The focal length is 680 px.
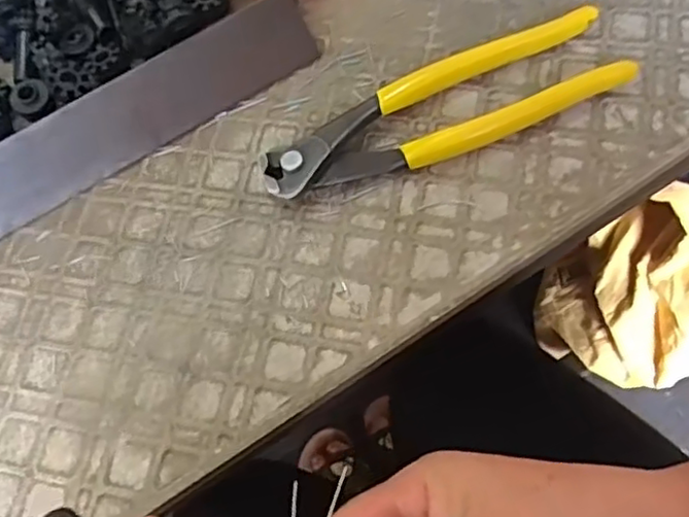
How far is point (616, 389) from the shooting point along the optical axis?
0.88m

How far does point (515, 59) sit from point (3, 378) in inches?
10.48

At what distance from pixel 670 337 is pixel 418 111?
24.26 inches

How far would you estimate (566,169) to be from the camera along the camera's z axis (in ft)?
0.95

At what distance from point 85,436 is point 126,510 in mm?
35

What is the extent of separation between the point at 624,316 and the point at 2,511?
2.370 feet

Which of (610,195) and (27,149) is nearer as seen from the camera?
(610,195)

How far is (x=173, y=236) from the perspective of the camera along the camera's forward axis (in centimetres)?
31.0

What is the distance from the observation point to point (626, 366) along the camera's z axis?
850 mm

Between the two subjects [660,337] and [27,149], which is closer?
[27,149]

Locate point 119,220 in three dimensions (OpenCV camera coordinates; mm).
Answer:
(-102, -17, 318)

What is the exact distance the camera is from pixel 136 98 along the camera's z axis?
0.32m

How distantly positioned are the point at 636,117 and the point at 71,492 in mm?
281

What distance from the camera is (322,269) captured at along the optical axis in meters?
0.29

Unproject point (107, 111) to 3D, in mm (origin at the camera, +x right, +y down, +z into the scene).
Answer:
(-107, -67, 318)

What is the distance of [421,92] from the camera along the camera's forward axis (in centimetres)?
30.8

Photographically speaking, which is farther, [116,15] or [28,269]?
[116,15]

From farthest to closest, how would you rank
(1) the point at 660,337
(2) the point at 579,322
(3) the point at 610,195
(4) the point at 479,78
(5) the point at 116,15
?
(2) the point at 579,322 → (1) the point at 660,337 → (5) the point at 116,15 → (4) the point at 479,78 → (3) the point at 610,195

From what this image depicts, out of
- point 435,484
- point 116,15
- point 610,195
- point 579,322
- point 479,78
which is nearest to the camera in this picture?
point 435,484

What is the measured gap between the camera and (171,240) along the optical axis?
309 millimetres

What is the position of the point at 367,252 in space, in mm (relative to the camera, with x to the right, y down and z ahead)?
(10, -2, 290)

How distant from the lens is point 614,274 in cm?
81.7

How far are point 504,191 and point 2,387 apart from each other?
8.97 inches
